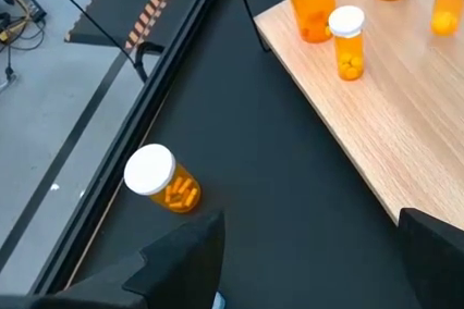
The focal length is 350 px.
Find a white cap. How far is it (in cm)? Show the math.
Location: (149, 169)
Edge pixels: (130, 189), (168, 150)
Size in the image = sqrt((168 - 130)**2 + (189 - 150)**2) = 54 px
Actual size ~ 4.5 cm
Distance = focal length * actual size / size in the image = 350 * 4.5 / 54 = 29.2 cm
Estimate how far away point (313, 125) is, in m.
0.358
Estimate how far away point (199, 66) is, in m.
0.431
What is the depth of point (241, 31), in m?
0.441
